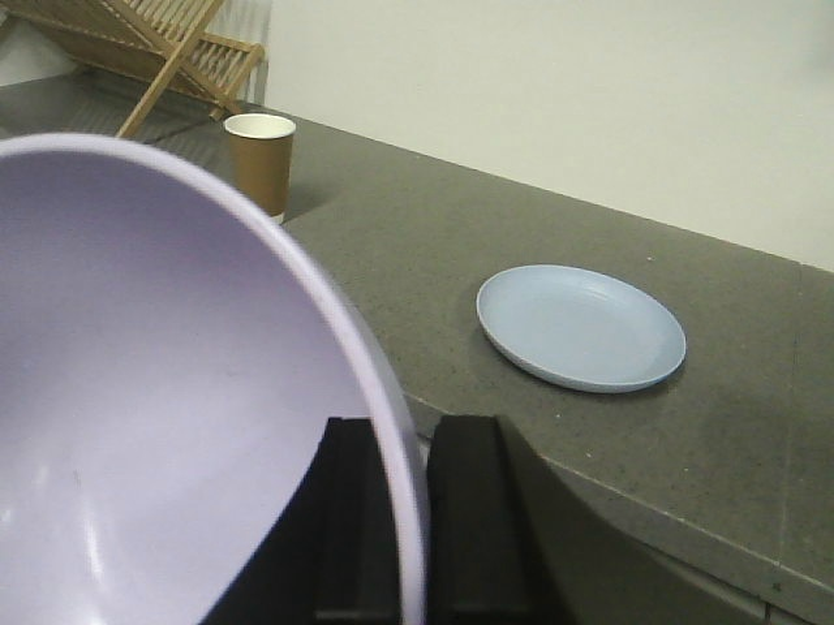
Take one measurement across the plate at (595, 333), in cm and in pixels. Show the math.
True size ≈ 21.9 cm
Edges: (477, 301), (683, 357)
Size in the image = √((683 − 477)² + (357 − 301)²) = 213 px
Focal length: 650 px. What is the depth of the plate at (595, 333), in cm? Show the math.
Depth = focal length × true size ÷ size in the image = 650 × 21.9 ÷ 213 = 66.8 cm
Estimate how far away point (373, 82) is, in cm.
117.8
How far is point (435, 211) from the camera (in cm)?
97.3
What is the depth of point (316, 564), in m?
0.074
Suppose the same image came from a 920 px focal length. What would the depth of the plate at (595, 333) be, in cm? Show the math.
Depth = focal length × true size ÷ size in the image = 920 × 21.9 ÷ 213 = 94.6 cm
